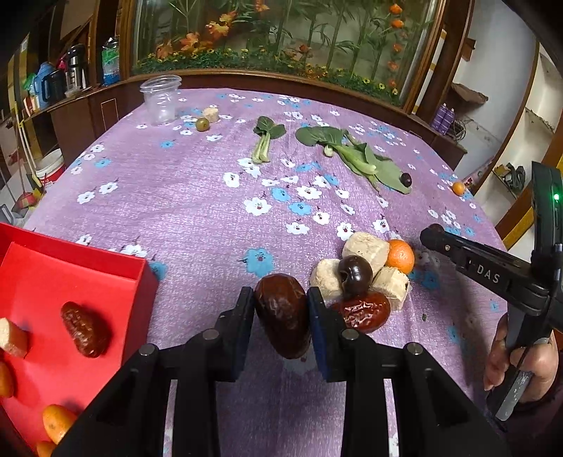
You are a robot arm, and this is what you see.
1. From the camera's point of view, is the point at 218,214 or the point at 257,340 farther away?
the point at 218,214
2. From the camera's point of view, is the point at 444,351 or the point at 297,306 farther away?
the point at 444,351
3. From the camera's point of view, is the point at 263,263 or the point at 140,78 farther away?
the point at 140,78
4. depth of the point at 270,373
12.0 cm
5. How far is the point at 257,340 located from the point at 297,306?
5.0 cm
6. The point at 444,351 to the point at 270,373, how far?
16.7 cm
